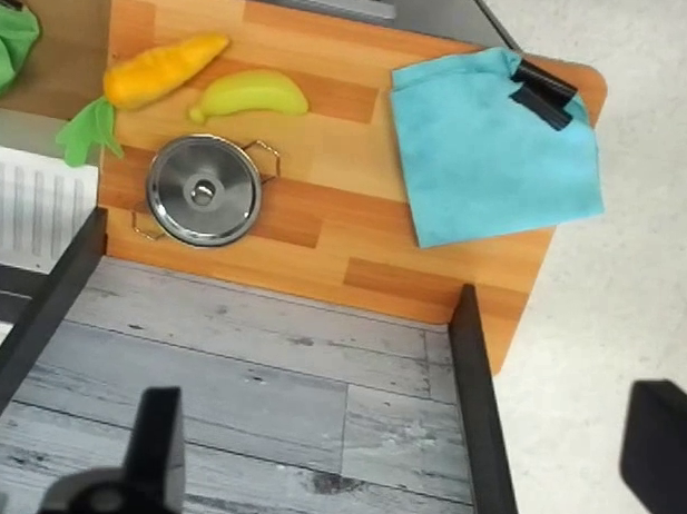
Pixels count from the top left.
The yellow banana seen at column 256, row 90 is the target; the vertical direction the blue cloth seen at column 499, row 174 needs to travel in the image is up.
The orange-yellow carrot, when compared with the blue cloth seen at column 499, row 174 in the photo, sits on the left.
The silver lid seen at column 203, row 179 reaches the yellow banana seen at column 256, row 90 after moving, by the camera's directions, 0.05 m right, 0.06 m up and 0.05 m back.
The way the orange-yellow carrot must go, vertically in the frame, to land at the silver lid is down.
